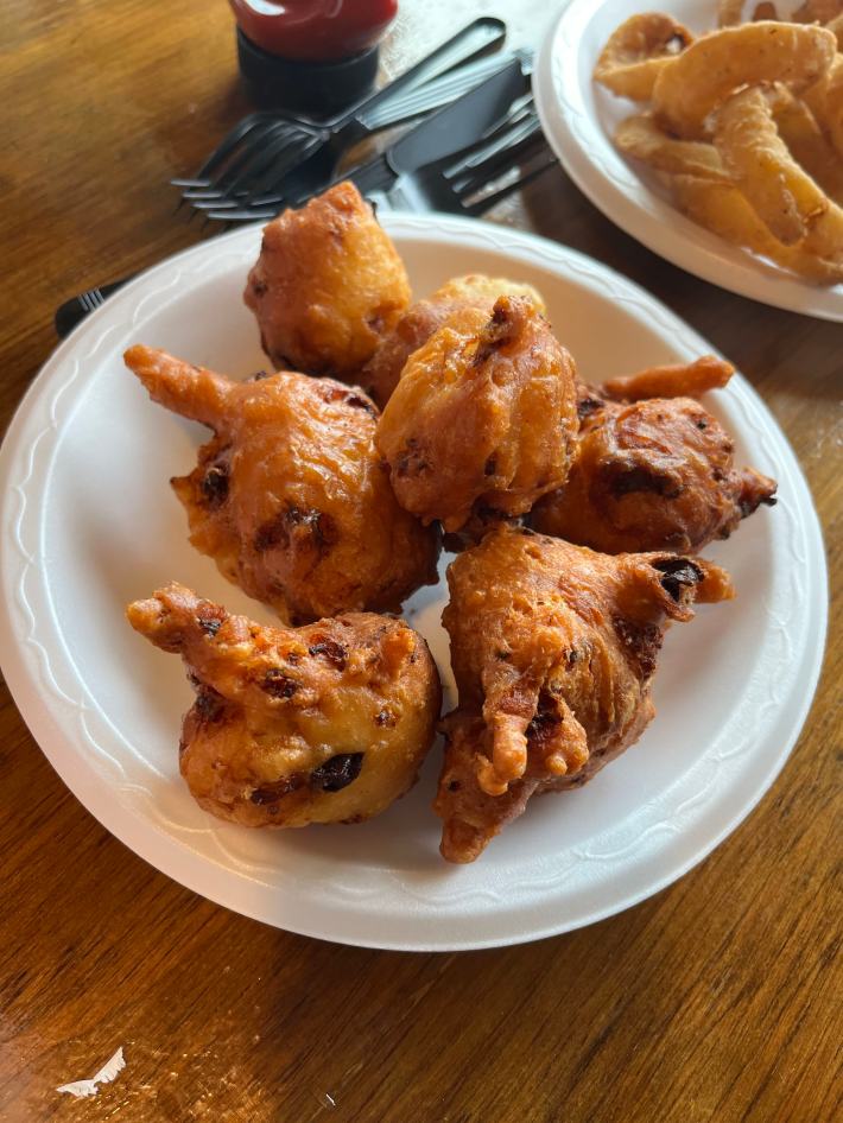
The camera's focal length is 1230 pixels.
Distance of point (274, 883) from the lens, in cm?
31.2 cm
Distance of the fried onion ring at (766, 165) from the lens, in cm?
43.2 cm
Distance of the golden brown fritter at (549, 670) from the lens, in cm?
30.0 cm
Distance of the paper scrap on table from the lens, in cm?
31.2 cm
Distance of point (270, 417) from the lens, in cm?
33.8 cm
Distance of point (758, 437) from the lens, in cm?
40.0 cm
